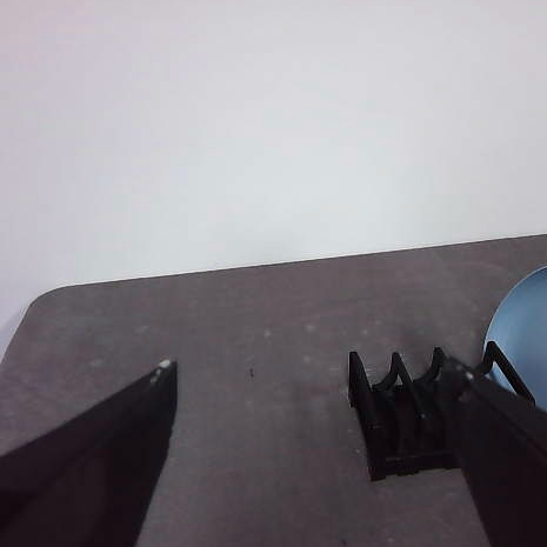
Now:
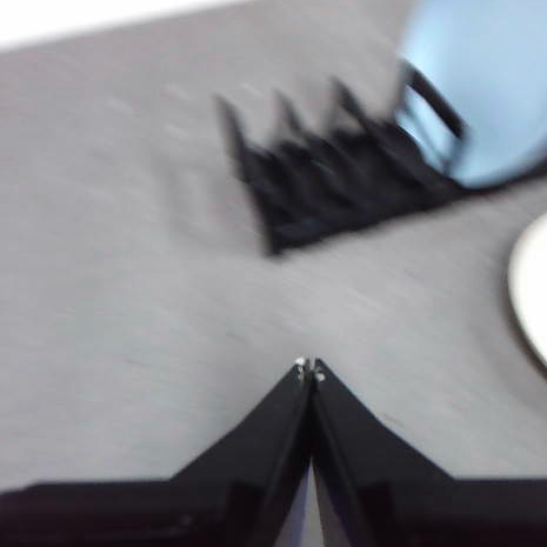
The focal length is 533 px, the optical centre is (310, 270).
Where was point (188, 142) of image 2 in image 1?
[316, 371]
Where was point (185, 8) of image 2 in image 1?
[320, 261]
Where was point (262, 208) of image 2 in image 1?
[371, 436]
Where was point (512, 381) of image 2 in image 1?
out of view
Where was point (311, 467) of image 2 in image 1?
on the gripper
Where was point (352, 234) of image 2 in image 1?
[441, 470]
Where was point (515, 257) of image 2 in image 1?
out of view
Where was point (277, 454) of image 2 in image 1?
on the gripper
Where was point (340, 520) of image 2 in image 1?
on the gripper
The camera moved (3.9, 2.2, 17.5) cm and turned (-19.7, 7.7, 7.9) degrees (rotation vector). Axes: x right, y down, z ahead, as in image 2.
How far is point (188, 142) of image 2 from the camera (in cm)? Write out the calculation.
Match in image 1: (316, 371)
Lens distortion: small
With the camera's turn undone = (316, 371) rotated by (19.7, -7.7, -7.9) degrees = (245, 189)
Shift in x = 245 - 188 = 57 px
Pixels from centre = 245 - 310 = -65 px
Depth = (focal length * move right - pixels from centre * move ahead) / shift = (533 * 3.9 - (-65) * 17.5) / 57 = (2078.7 - (-1137.5)) / 57 = 3216.2 / 57 = 56.4 cm
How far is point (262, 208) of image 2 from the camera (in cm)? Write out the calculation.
Match in image 1: (371, 436)
Lens distortion: small
With the camera's turn undone = (371, 436) rotated by (19.7, -7.7, -7.9) degrees = (306, 243)
Shift in x = 306 - 262 = 44 px
Pixels from centre = 306 - 310 = -4 px
Depth = (focal length * move right - pixels from centre * move ahead) / shift = (533 * 3.9 - (-4) * 17.5) / 44 = (2078.7 - (-70)) / 44 = 2148.7 / 44 = 48.8 cm
